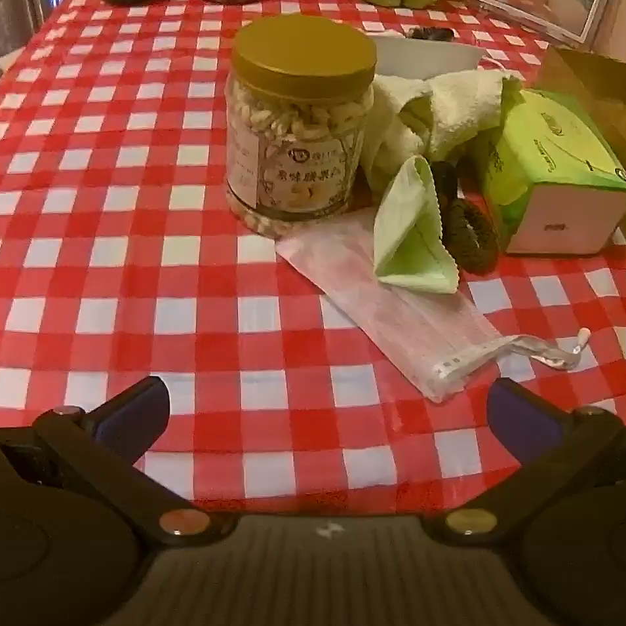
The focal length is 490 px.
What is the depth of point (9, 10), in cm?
137.7
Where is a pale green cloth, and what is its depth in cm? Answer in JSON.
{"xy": [412, 257], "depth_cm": 30.6}
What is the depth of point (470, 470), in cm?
25.9
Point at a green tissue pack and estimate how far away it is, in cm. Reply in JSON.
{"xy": [558, 192], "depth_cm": 31.2}
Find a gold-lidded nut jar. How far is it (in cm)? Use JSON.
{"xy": [299, 94], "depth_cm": 27.3}
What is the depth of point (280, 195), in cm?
32.9
